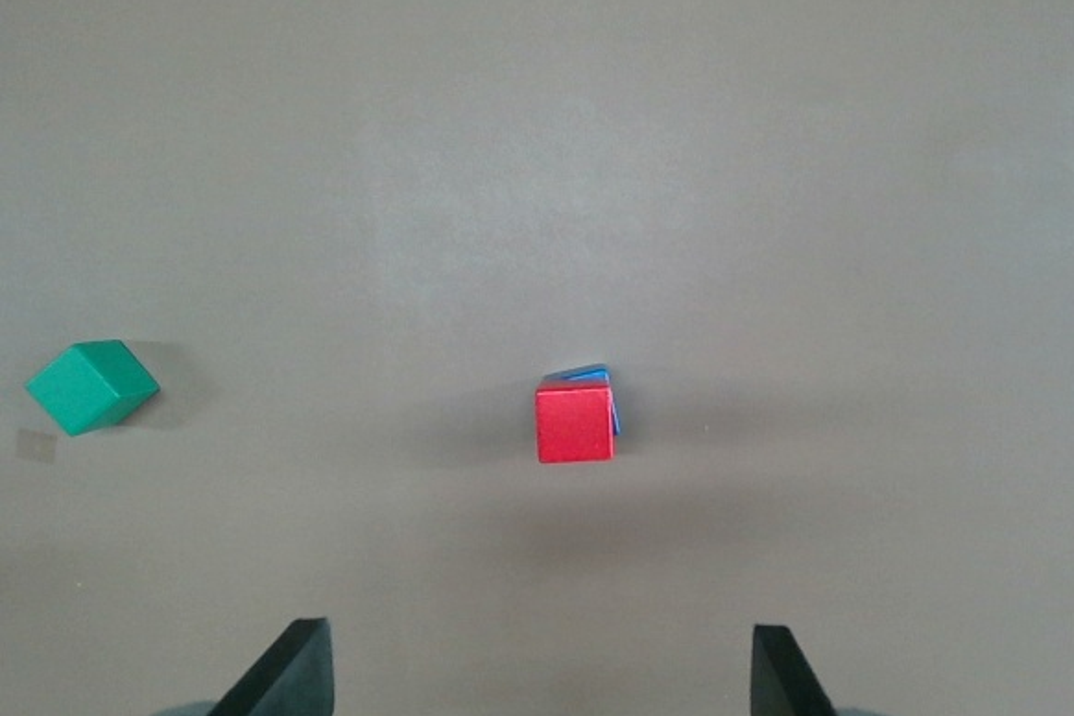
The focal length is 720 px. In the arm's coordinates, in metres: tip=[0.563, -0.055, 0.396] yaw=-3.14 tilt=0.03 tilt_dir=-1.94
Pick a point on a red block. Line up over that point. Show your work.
Red block: at (576, 432)
Going straight down, the gripper lands at: (569, 432)
Offset right in the picture ≈ 0.005 m
Offset up in the picture ≈ -0.001 m
Picture right, in the arm's axes = (cos(yaw), sin(yaw)) = (cos(-3.14), sin(-3.14)) = (-1.000, -0.002)
Picture up, in the arm's axes = (-sin(yaw), cos(yaw)) = (0.002, -1.000)
Move = offset right · picture right + offset up · picture up = 0.005 · (-1.000, -0.002) + (-0.001) · (0.002, -1.000) = (-0.005, 0.001) m
Target = tip + move = (0.563, -0.055) + (-0.005, 0.001) = (0.558, -0.054) m
Distance to move = √((-0.005)² + 0.001²) = 0.005 m
Lined up before the move (within 0.02 m)? 0.005 < 0.02, so yes
